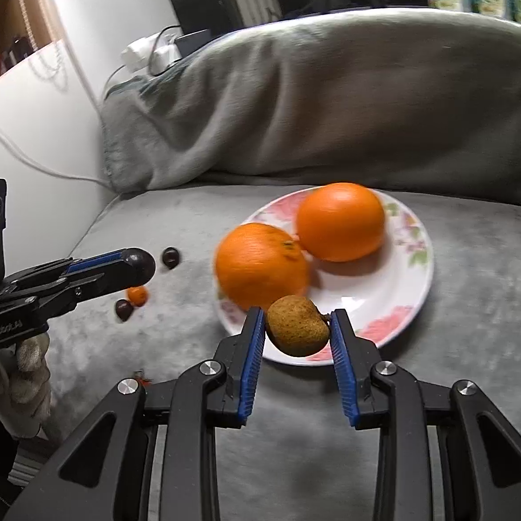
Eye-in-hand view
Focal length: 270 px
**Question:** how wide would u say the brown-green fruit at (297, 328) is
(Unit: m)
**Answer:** The brown-green fruit at (297, 328): about 0.029 metres.

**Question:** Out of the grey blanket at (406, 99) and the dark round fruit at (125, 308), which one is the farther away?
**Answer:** The dark round fruit is further away.

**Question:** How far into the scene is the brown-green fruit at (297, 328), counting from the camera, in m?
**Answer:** The camera is 0.109 metres from the brown-green fruit at (297, 328).

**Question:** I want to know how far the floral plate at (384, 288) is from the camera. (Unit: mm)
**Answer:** Depth: 201 millimetres.

